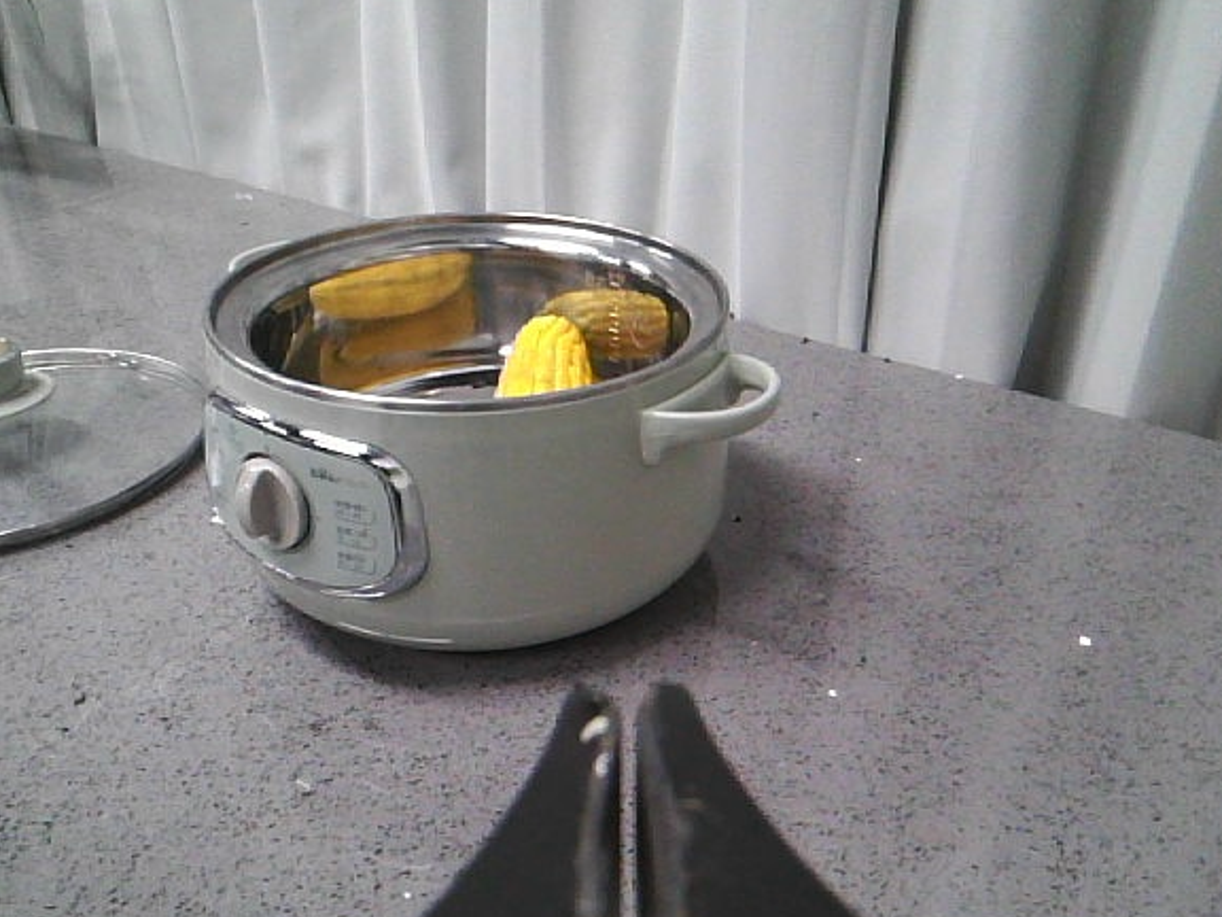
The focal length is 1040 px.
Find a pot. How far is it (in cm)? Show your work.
Pixel: (419, 508)
Opposite edges: (206, 431), (743, 431)
Size in pixels = 743 - 206 = 537 px
Real size: about 22.7 cm
Distance = focal length * real size / size in pixels = 1040 * 22.7 / 537 = 44.0 cm
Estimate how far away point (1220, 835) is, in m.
0.38
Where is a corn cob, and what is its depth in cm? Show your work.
Pixel: (624, 323)
Opposite edges: (606, 289), (606, 359)
Size in pixels = 359 - 289 = 70 px
Real size: about 3.7 cm
Distance = focal length * real size / size in pixels = 1040 * 3.7 / 70 = 55.0 cm
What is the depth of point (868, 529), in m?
0.56
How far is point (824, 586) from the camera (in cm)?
51.2
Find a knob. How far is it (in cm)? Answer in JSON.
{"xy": [272, 514], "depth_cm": 42.3}
